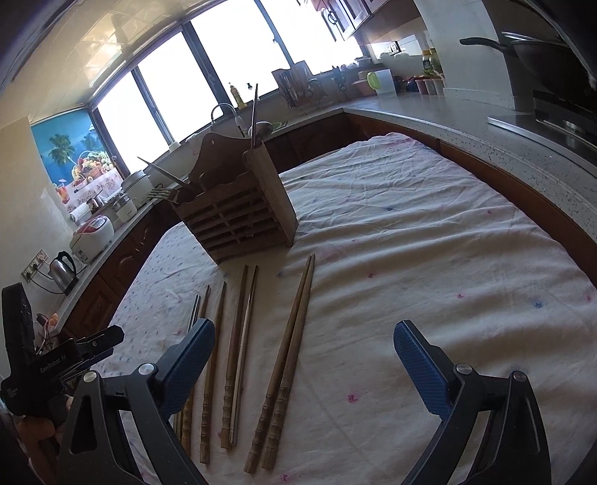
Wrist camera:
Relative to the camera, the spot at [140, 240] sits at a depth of 119.6 cm.
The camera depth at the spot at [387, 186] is 33.1 cm.
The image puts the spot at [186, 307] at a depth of 30.1 cm.
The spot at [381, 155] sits 44.2 cm from the camera.
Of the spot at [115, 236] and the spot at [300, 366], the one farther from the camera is the spot at [115, 236].
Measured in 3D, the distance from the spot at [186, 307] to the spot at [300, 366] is 21.3 cm.
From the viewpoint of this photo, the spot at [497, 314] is 12.7 cm away.
